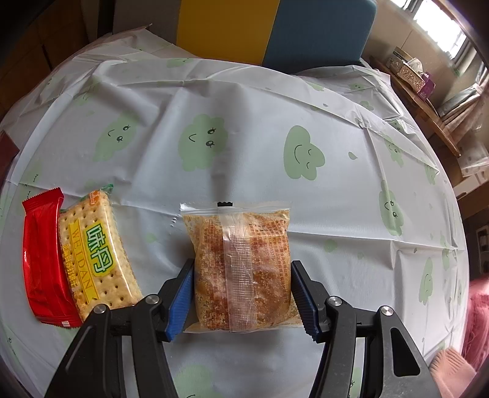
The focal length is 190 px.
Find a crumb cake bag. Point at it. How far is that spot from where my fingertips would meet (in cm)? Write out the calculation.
Where the fingertips would meet: at (244, 265), depth: about 12.9 cm
Crumb cake bag: at (241, 277), depth: about 9.7 cm
Ahead = object depth - fingertip depth = 9.7 - 12.9 = -3.2 cm
Right of the fingertips: about -0.2 cm
Down from the fingertips: about -0.3 cm
Straight-line distance = sqrt(ahead^2 + right^2 + down^2) = sqrt((-3.2)^2 + (-0.2)^2 + (-0.3)^2) = 3.2 cm
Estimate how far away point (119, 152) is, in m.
0.14
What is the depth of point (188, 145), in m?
0.15
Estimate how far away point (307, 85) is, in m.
0.22
